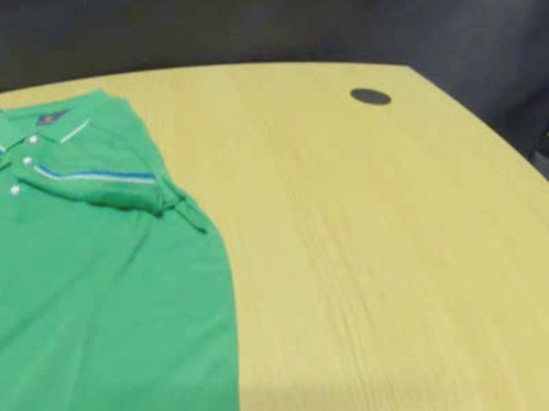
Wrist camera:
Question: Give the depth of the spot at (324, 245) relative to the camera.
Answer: 33.8 cm

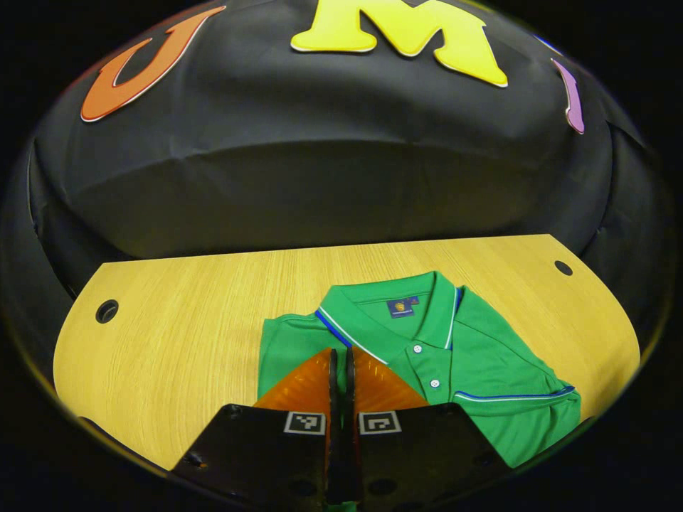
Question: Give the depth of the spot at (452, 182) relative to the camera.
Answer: 29.4 cm

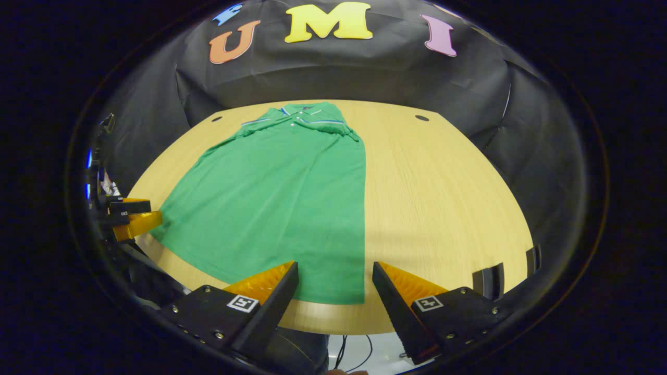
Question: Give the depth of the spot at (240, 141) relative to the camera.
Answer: 35.9 cm

